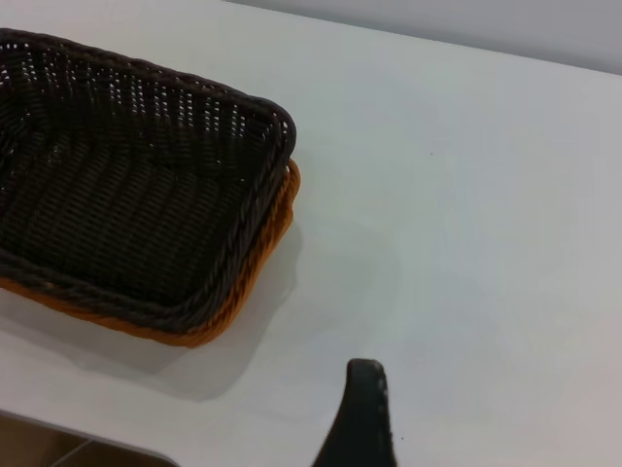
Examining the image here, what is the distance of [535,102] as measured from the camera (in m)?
0.677

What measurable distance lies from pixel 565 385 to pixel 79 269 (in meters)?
0.424

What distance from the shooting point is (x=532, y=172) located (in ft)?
2.029

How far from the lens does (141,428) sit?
0.465m

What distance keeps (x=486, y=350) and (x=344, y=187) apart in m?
0.210

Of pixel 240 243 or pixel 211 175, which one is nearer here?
pixel 240 243

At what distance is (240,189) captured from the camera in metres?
0.577

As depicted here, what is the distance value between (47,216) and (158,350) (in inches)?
6.82

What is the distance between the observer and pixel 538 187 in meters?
0.608

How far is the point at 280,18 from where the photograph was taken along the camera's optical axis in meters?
0.753

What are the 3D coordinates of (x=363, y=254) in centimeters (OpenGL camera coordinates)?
(5.5, -1.5, -55.7)

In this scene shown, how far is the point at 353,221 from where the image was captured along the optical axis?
0.579 metres

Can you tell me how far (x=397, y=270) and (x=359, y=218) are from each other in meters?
0.069

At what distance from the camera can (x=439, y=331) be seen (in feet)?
1.689

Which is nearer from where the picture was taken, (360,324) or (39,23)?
(360,324)

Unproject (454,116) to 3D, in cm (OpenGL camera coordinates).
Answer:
(16.6, 13.7, -66.3)

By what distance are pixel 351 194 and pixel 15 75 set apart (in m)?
0.340

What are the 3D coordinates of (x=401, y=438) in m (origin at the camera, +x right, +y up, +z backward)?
(0.075, -0.156, -0.463)

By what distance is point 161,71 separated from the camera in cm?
50.6

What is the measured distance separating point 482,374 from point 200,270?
255 millimetres
